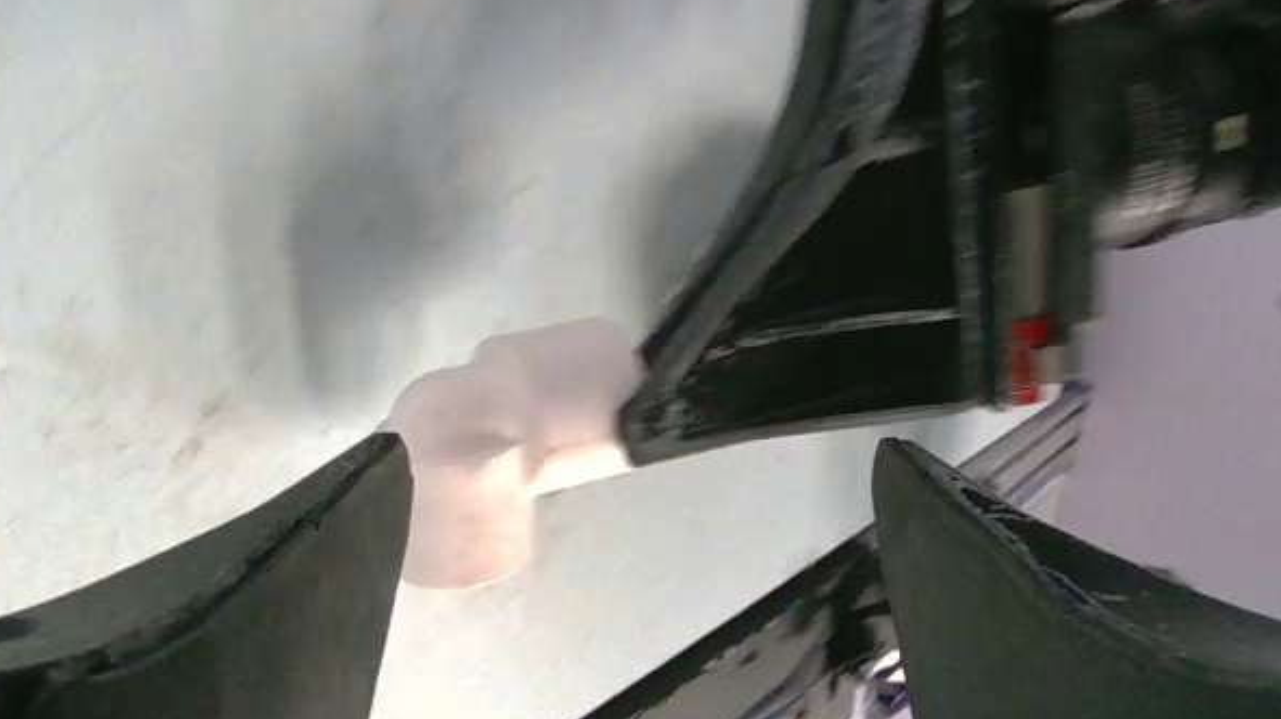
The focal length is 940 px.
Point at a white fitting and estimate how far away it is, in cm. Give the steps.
Pixel: (503, 421)
Edges: (499, 336), (533, 528)
Apparent size = √((533 − 499)² + (528 − 336)²) = 195 px
Real size ≈ 4.4 cm
Distance from the camera = focal length × real size ÷ apparent size = 940 × 4.4 ÷ 195 = 21.2 cm
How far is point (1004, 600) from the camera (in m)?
0.094
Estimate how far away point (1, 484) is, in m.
0.171
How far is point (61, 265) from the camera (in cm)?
16.9
